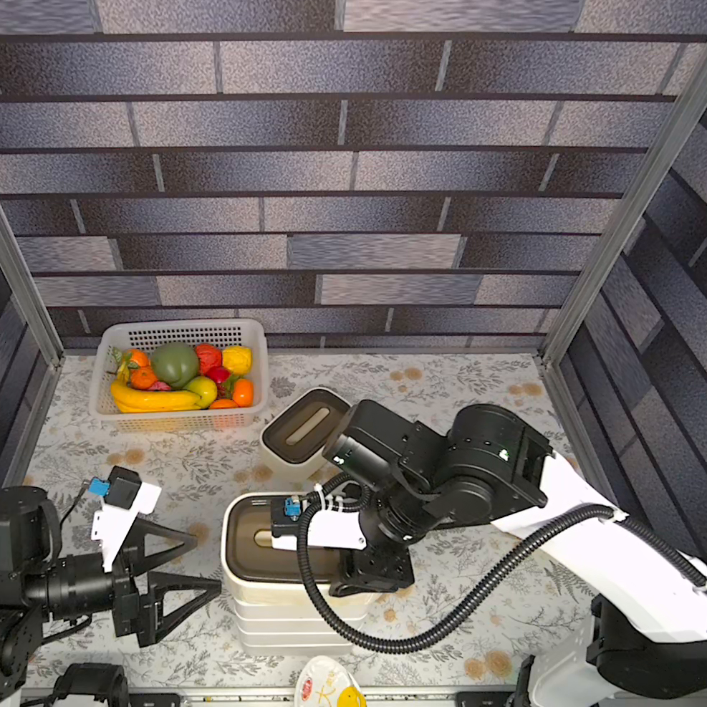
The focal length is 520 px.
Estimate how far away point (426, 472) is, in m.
0.42
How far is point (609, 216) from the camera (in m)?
1.01
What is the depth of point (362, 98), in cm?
85.3
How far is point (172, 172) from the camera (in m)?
0.94
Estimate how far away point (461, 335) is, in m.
1.25
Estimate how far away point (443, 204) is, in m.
1.00
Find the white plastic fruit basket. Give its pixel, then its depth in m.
(249, 332), 1.154 m
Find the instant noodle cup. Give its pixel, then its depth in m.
(329, 700), 0.693 m
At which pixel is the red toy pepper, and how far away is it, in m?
(209, 357), 1.134 m
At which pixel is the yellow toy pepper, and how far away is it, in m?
(236, 359), 1.137 m
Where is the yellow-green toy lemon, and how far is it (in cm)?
(205, 387), 104.4 cm
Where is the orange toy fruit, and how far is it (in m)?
(243, 391), 1.089 m
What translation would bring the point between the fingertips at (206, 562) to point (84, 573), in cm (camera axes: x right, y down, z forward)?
-10.6, -1.1, -6.7
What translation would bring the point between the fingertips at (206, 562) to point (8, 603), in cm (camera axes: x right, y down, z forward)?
-15.3, -0.1, -11.5
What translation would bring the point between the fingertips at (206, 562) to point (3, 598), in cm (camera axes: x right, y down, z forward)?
-15.7, -0.6, -11.6
